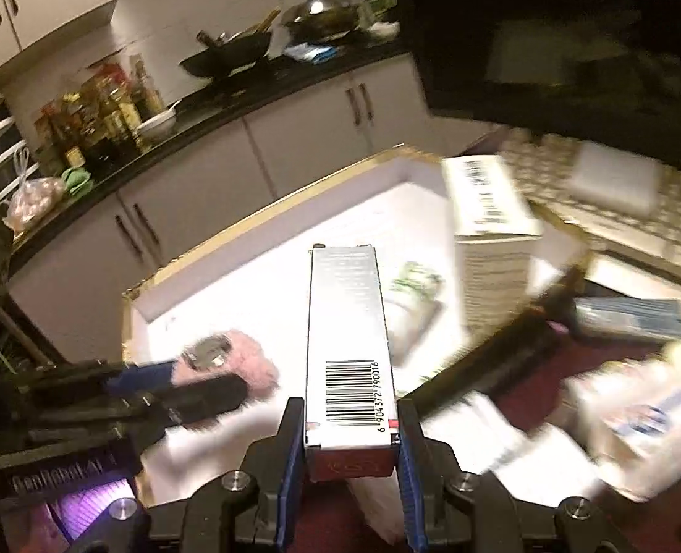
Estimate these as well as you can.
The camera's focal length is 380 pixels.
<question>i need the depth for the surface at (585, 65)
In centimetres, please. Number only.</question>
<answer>23.8</answer>
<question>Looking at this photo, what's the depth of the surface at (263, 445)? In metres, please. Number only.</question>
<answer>0.087</answer>
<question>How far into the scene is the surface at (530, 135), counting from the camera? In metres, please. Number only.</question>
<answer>0.333</answer>
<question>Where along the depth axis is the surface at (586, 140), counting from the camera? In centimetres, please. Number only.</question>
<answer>28.7</answer>
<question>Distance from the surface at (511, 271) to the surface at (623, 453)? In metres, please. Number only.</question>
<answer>0.112</answer>
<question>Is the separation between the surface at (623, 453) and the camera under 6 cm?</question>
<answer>no</answer>
